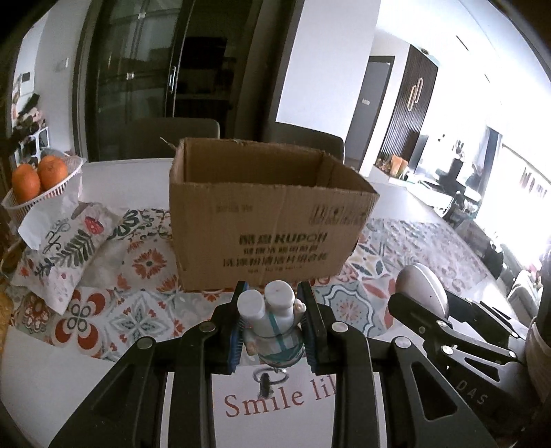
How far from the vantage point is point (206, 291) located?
10.15 inches

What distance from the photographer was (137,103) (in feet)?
3.504

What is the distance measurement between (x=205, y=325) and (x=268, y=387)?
15.4cm

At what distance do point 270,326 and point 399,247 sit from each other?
1.499ft

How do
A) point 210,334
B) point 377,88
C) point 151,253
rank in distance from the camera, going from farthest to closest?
point 377,88 → point 151,253 → point 210,334

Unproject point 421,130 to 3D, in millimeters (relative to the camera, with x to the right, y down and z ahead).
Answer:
(2204, -1543, 2292)

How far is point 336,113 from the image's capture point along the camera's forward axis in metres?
1.363

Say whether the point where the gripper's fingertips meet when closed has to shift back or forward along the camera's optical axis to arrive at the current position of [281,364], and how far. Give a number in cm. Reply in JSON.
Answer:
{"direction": "back", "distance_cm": 3.5}

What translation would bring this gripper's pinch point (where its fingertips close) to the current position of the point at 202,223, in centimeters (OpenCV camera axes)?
(-6.4, -4.5, 5.6)

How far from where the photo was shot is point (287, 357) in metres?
0.092

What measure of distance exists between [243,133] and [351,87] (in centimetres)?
93.0

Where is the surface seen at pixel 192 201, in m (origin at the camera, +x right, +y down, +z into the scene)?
(-0.068, -0.028, 0.169)

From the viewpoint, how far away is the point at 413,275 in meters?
0.133

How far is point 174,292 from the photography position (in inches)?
9.56

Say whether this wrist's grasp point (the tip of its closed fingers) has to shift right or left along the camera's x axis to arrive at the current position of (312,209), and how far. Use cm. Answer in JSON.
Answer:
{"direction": "right", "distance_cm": 4.0}

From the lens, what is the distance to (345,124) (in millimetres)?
1433

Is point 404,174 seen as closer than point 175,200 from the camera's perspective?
No

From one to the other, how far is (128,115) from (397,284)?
1751 millimetres

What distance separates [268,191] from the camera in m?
0.183

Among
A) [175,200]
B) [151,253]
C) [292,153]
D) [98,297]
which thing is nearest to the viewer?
[175,200]

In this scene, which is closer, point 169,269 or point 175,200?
point 175,200

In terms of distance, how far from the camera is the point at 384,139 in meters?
2.371

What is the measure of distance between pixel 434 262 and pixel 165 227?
60.4 cm

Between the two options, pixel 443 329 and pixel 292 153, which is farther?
pixel 292 153

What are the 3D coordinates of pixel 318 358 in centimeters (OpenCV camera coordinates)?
(1.6, 4.4, 6.6)

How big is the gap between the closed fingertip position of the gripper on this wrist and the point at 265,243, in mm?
98

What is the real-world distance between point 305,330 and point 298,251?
0.539ft
